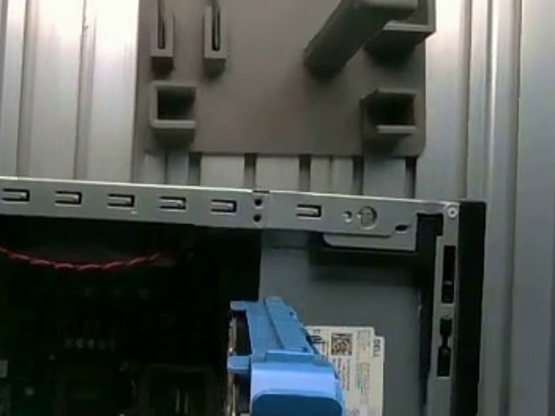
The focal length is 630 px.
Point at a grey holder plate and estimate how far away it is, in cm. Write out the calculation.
Position in the image: (224, 84)
Opposite edges: (140, 0), (433, 3)
Size in pixels = √((433 - 140)² + (3 - 0)²) = 293 px
Physical size ≈ 20.3 cm
Depth = focal length × physical size / size in pixels = 630 × 20.3 / 293 = 43.6 cm
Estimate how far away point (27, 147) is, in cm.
43.5
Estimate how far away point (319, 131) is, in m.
0.449
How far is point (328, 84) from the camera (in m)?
0.449
